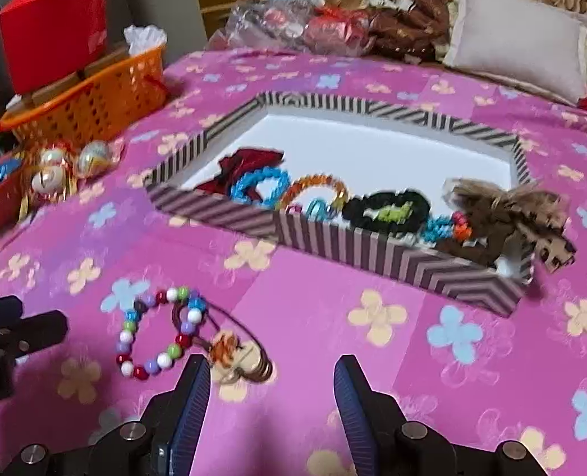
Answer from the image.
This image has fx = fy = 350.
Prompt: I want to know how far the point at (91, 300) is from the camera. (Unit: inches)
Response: About 9.7 in.

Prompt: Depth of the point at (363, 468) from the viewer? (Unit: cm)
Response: The point at (363, 468) sits about 7.3 cm away.

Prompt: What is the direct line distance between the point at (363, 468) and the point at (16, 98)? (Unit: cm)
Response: approx 66.2 cm

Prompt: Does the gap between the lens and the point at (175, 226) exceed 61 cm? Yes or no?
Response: no

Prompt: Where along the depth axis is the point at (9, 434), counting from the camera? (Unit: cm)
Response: Roughly 15.5 cm.

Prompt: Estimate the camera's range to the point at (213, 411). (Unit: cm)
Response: Looks like 17.4 cm.

